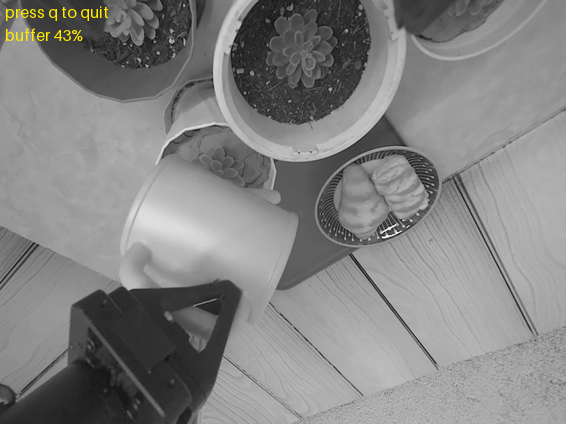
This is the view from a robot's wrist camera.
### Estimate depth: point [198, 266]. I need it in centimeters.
22 cm

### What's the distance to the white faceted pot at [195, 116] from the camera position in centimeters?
33 cm

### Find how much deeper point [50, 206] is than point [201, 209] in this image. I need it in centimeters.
27 cm

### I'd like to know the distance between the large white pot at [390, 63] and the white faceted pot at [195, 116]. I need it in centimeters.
20 cm

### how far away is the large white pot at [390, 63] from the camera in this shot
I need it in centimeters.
27 cm

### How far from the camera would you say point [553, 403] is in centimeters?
56 cm

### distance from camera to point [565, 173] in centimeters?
49 cm

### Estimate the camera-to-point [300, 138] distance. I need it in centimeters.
31 cm

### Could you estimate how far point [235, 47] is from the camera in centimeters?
27 cm

